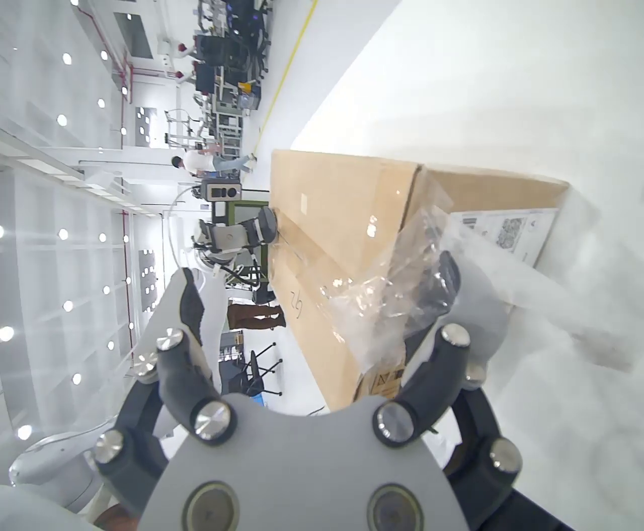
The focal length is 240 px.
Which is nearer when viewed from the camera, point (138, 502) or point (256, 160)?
point (138, 502)

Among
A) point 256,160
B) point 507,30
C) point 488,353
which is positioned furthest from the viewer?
point 256,160

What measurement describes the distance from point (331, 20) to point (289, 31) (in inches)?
51.64

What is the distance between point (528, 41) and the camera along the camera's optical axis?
177mm

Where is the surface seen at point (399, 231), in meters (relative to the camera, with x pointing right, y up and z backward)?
(0.046, 0.014, -0.126)

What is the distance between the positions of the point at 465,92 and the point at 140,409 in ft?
1.159

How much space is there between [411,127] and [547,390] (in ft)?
1.072

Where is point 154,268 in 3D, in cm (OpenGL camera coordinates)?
(-416.8, -30.9, -629.4)

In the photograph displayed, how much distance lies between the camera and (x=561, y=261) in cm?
17.7

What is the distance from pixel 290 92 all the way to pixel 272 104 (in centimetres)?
76.9

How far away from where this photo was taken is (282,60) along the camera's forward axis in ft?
9.899

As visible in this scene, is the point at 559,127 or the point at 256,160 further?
the point at 256,160

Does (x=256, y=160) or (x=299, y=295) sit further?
(x=256, y=160)

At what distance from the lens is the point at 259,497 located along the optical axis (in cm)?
4.4

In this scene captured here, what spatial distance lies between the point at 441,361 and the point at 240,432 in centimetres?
5.6

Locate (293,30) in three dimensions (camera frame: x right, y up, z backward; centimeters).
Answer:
(-20.5, 263.7, -263.6)

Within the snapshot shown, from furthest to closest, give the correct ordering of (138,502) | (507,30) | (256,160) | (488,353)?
(256,160) > (507,30) > (488,353) > (138,502)

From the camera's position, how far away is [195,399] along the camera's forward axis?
62mm

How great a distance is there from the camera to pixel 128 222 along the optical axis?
6.330 metres

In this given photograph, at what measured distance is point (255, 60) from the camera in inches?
148.36

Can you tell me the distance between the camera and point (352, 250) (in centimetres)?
17.2

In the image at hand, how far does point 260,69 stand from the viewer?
149.94 inches

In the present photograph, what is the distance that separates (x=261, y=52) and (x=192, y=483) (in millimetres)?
4972
